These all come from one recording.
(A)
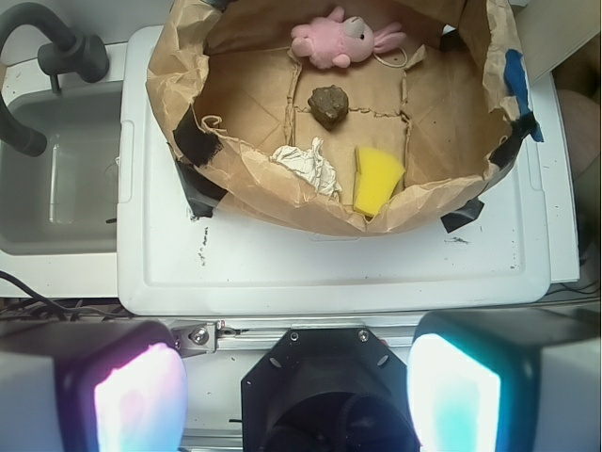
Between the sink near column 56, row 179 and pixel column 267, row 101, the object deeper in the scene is the sink near column 56, row 179.
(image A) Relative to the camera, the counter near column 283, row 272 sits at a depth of 11 inches.
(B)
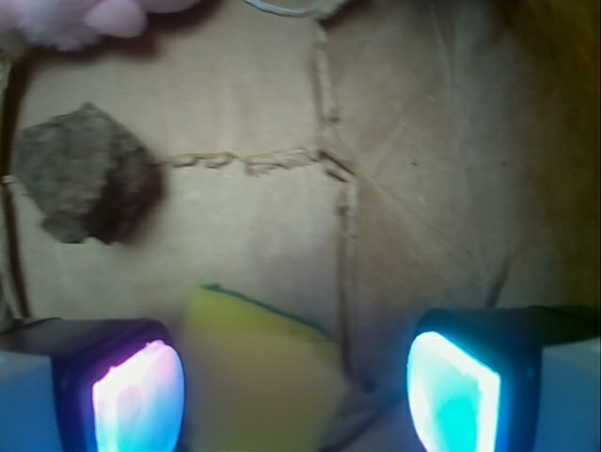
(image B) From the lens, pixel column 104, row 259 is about 4 inches away.
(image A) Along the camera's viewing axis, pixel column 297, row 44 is 10 inches out.
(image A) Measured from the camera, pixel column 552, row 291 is 11 inches away.
